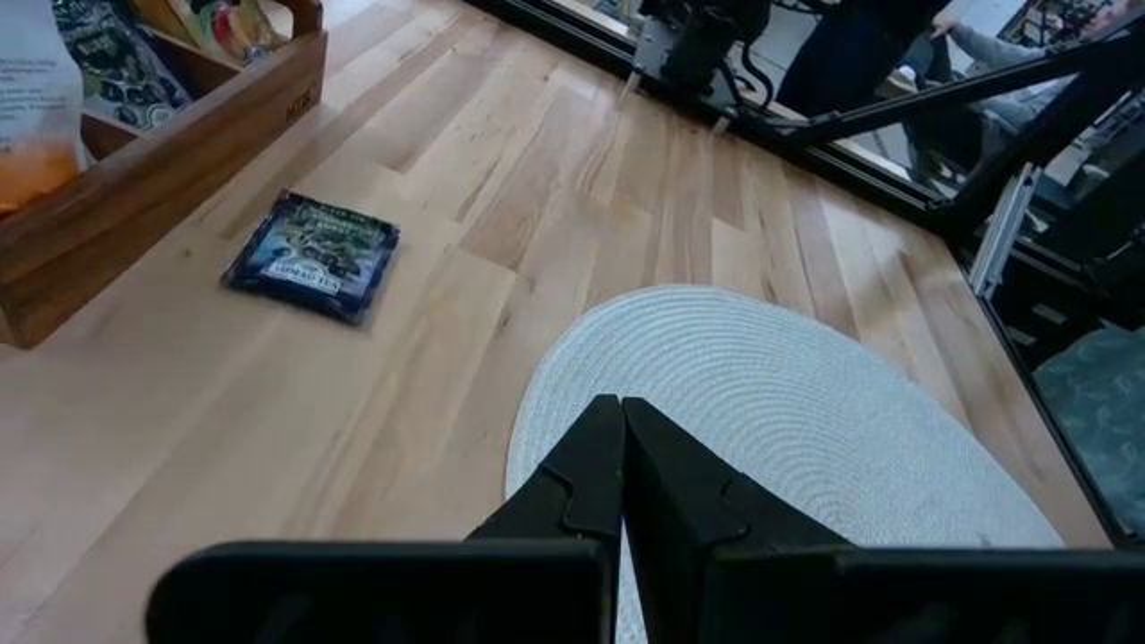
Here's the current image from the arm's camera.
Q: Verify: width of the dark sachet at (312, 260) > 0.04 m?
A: yes
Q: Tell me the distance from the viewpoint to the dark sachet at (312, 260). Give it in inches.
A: 11.2
